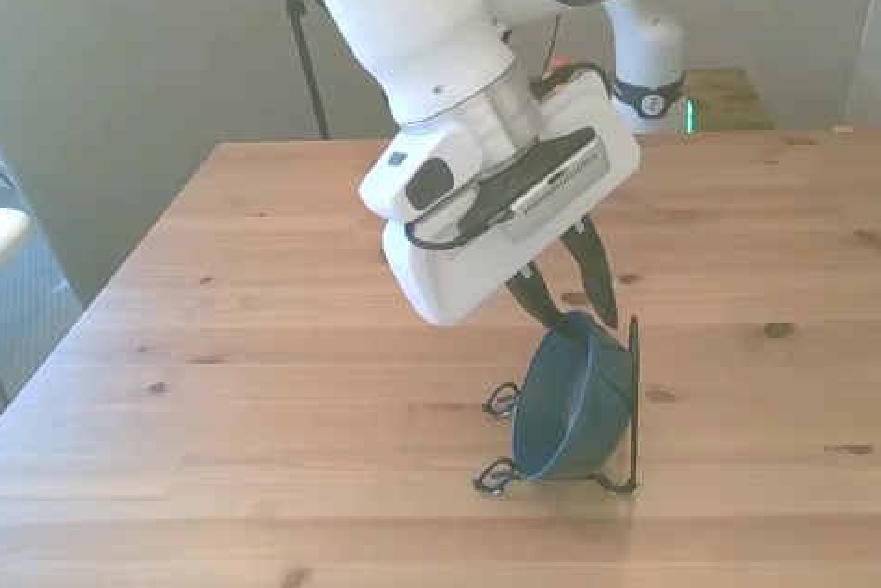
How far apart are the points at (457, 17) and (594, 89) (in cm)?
12.7
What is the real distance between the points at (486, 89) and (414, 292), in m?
0.134
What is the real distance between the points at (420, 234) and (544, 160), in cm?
10.5
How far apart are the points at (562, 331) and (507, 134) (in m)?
0.162
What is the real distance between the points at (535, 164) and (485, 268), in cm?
7.8
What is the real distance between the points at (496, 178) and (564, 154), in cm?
6.3
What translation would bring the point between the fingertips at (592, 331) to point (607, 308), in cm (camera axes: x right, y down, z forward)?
1.1, -1.8, -0.8
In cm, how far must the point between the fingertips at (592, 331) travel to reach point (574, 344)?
2.7
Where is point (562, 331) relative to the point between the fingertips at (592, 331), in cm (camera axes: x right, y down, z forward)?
-2.4, -0.5, -2.8
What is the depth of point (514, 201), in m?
0.488
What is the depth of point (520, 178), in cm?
49.1
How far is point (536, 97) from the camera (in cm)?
50.3
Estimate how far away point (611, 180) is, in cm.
52.9
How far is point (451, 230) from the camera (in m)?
0.469
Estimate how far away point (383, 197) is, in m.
0.439
